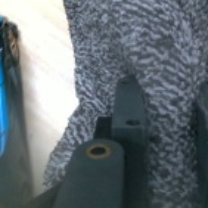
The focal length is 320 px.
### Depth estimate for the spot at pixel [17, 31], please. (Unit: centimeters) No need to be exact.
~20 centimeters

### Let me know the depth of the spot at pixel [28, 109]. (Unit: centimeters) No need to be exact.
~18 centimeters

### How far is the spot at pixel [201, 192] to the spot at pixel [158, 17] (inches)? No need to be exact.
~2 inches

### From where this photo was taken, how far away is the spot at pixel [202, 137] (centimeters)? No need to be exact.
~7 centimeters

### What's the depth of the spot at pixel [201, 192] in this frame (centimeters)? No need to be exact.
~8 centimeters

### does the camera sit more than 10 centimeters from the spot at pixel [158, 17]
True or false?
false

